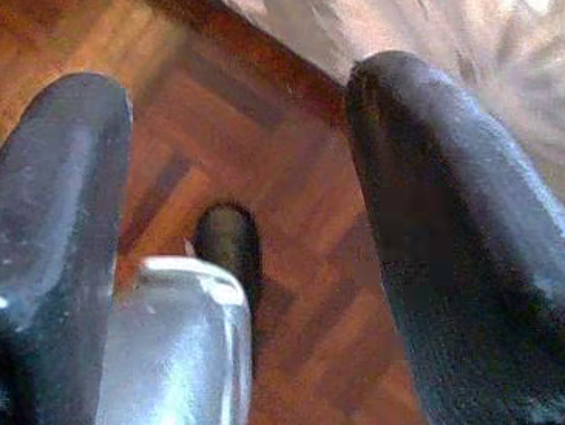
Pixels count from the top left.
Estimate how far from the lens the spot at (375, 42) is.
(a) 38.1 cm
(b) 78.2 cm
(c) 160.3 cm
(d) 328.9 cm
(a) 38.1 cm
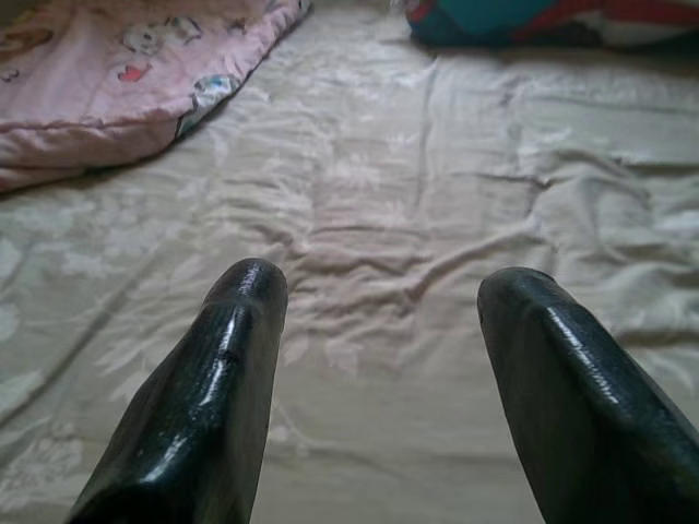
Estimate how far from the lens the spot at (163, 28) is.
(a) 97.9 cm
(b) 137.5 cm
(a) 97.9 cm
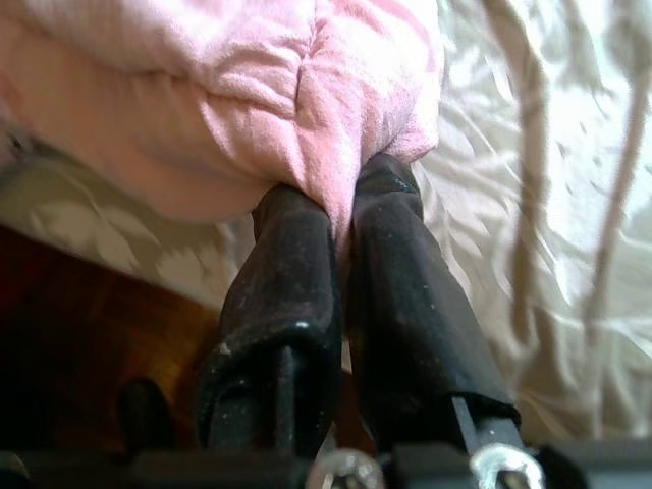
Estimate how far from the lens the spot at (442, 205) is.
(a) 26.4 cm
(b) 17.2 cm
(a) 26.4 cm
